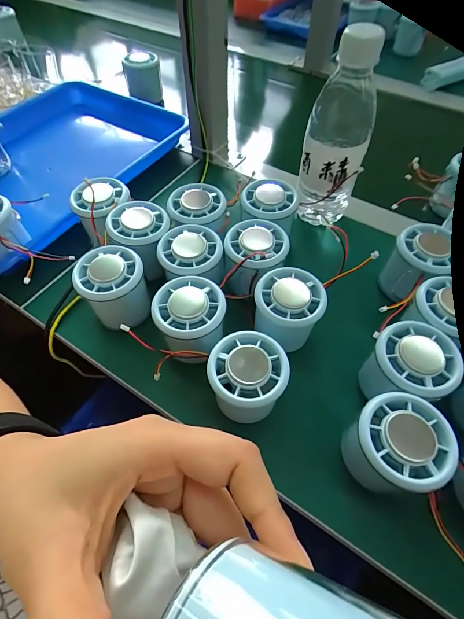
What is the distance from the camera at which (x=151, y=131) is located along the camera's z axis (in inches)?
18.84

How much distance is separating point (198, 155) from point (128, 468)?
16.66 inches

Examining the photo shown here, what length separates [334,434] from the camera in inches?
10.43

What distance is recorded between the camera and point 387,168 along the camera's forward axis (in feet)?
2.158

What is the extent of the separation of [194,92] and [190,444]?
14.50 inches

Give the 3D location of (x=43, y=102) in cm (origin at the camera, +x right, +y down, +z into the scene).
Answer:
(-29.7, -32.6, 52.6)

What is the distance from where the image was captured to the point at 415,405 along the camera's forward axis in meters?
0.218

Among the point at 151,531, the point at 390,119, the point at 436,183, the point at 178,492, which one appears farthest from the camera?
the point at 390,119

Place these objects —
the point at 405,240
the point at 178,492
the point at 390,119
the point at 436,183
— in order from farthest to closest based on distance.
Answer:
the point at 390,119
the point at 436,183
the point at 405,240
the point at 178,492

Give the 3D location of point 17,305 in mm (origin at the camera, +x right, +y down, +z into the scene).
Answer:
(-209, -4, 326)

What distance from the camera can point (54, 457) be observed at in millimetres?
136

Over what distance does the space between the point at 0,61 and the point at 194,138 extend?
0.379 metres

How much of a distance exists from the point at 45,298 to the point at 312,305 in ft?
0.851

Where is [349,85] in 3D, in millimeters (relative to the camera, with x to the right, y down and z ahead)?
(102, -194, 290)

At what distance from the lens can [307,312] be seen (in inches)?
10.26

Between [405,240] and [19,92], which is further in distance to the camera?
[19,92]

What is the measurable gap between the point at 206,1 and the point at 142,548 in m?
0.443

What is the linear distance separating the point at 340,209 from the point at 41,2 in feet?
3.281

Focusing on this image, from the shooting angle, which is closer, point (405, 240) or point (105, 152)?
point (405, 240)

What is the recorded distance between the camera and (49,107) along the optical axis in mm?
527

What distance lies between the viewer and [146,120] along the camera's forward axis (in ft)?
1.539

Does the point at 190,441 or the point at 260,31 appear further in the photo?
the point at 260,31

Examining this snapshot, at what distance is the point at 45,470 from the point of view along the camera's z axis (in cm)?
13.1
